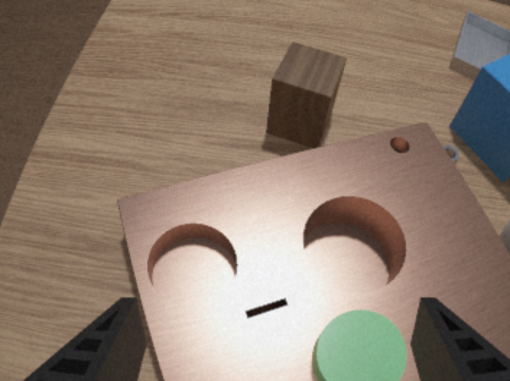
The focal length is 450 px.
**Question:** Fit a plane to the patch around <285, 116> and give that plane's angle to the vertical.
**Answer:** about 0 degrees

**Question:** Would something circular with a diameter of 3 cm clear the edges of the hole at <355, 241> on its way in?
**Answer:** yes

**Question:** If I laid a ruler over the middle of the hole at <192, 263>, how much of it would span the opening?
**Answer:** about 4 cm

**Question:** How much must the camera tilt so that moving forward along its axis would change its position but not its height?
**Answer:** about 58 degrees

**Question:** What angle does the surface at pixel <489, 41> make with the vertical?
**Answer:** about 89 degrees

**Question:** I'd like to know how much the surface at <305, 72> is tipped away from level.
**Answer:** about 0 degrees

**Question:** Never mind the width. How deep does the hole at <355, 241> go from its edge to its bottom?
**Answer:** about 3 cm

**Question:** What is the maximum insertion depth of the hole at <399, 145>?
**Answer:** about 1 cm

